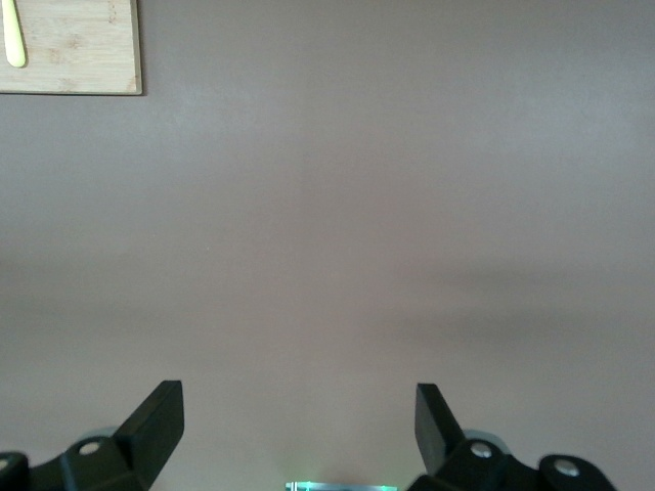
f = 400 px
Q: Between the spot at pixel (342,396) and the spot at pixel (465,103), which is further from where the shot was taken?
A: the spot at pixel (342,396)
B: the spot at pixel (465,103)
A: A
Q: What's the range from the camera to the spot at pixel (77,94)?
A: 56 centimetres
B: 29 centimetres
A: A
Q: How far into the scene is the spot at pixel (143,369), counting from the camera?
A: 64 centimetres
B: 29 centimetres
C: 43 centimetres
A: A
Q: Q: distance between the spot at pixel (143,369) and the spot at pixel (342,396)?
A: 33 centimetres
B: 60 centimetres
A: A
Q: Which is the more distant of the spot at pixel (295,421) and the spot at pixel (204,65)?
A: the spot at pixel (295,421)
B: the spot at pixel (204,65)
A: A
